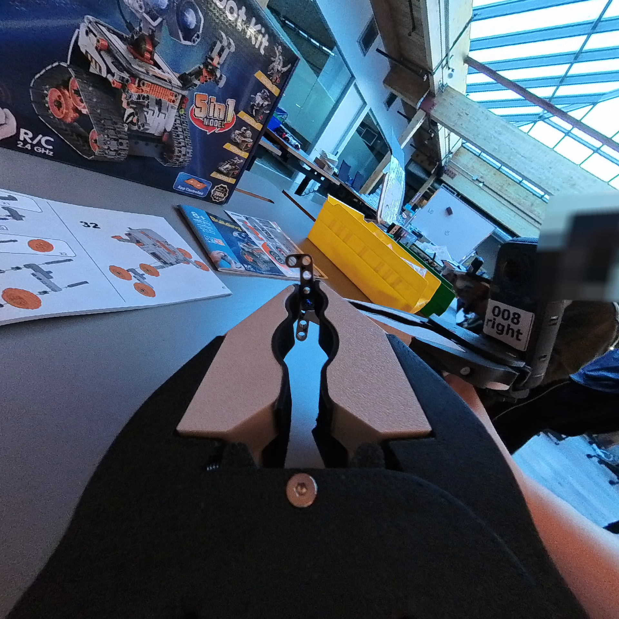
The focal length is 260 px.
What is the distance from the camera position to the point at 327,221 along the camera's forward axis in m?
0.560

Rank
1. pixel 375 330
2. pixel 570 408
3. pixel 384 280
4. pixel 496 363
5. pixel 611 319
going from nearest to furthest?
pixel 375 330 < pixel 496 363 < pixel 384 280 < pixel 611 319 < pixel 570 408

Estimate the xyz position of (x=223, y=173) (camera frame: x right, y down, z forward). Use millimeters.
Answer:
(-127, -201, 382)

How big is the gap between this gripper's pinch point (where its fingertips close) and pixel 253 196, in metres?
0.517

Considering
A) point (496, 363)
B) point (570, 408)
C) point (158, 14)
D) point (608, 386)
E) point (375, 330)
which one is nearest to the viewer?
point (375, 330)

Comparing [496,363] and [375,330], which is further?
[496,363]

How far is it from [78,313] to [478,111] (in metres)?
6.975

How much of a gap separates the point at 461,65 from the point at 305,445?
7289 millimetres

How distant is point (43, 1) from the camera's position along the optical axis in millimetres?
184

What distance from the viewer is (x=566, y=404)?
3.110ft

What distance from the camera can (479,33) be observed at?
4502mm

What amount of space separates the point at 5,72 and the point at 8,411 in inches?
10.18

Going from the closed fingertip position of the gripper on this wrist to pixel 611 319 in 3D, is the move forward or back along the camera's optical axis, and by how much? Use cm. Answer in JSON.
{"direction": "forward", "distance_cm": 52.5}

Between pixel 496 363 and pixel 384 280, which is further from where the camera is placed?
pixel 384 280

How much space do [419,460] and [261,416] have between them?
3.9 cm

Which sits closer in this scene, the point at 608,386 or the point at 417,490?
the point at 417,490

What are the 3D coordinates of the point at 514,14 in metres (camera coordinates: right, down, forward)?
(3.219, -4.635, 4.074)

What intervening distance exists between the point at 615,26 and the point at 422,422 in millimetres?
6933

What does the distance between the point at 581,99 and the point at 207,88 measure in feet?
24.952

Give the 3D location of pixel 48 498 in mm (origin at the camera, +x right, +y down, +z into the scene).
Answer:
(-100, 73, 100)

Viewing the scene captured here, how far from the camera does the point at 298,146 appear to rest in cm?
264.1

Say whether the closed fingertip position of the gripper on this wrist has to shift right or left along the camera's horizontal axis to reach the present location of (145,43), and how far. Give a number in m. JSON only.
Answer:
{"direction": "left", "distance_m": 0.146}

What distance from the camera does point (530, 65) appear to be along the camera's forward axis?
469.2 cm

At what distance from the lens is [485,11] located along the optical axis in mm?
4125

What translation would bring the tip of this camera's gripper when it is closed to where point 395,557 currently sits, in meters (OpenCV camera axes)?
(0.014, 0.055, -0.111)

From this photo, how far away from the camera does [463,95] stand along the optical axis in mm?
4997

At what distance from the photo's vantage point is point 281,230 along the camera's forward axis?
20.85 inches
